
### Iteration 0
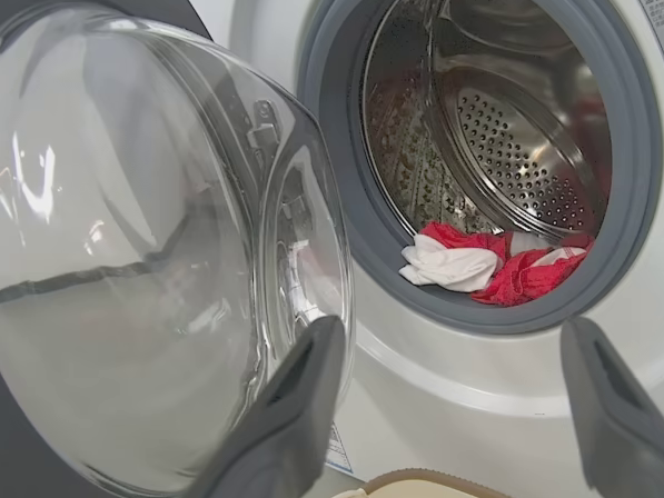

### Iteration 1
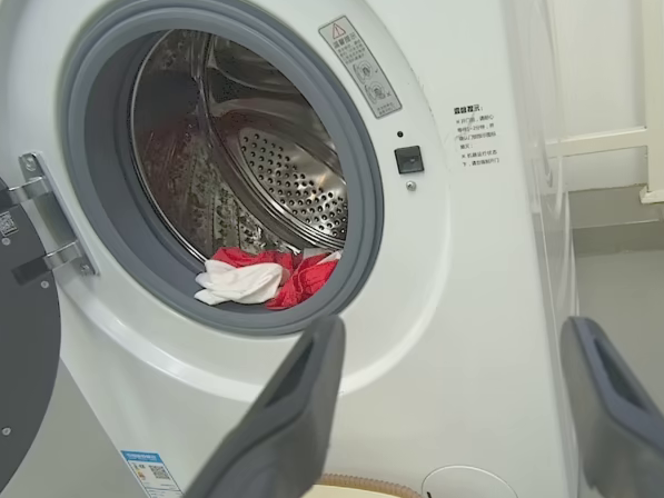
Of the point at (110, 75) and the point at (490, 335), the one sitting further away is the point at (110, 75).
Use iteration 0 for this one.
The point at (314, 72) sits 47.2 cm from the camera.
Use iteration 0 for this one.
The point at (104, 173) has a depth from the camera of 26.1 cm.
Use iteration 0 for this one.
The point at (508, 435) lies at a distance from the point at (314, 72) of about 36.2 cm.
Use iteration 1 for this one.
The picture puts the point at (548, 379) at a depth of 43.7 cm.
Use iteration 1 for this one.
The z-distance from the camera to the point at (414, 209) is 44.0 cm.
